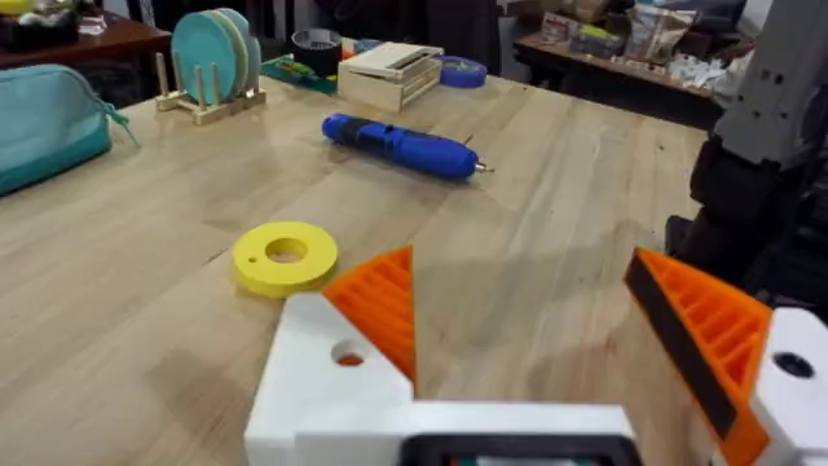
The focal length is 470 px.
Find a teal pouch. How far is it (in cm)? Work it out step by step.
Pixel: (45, 123)
Edges: (64, 66), (64, 171)
Apparent size = 171 - 66 = 105 px
Real size: about 10.8 cm
Depth = focal length * real size / apparent size = 470 * 10.8 / 105 = 48.3 cm
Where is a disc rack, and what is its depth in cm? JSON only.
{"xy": [207, 114], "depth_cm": 63.1}
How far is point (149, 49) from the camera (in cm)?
127.5
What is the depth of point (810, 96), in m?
0.318
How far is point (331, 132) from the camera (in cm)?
61.7
